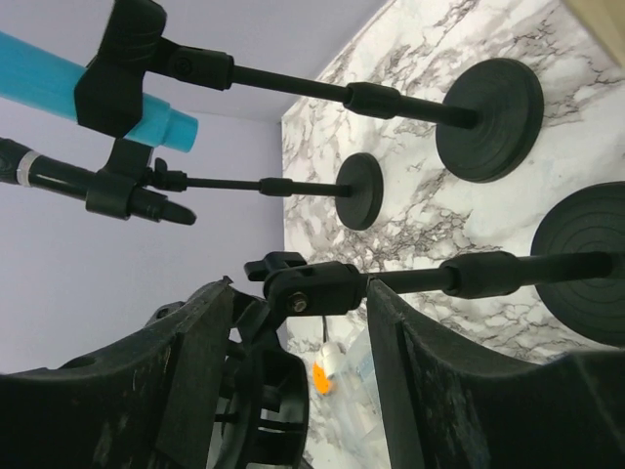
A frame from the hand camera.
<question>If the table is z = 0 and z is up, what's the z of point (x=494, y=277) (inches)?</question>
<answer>5.1 inches</answer>
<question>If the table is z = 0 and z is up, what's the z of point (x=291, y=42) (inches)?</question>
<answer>2.9 inches</answer>
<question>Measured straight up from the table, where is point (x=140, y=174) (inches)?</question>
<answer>11.5 inches</answer>
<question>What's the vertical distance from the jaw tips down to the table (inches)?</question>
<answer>9.4 inches</answer>
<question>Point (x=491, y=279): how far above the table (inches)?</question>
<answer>5.1 inches</answer>
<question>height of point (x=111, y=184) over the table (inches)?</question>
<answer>12.6 inches</answer>
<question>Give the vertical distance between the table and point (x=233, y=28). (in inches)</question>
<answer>6.6 inches</answer>
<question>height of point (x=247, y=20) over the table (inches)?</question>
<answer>6.0 inches</answer>
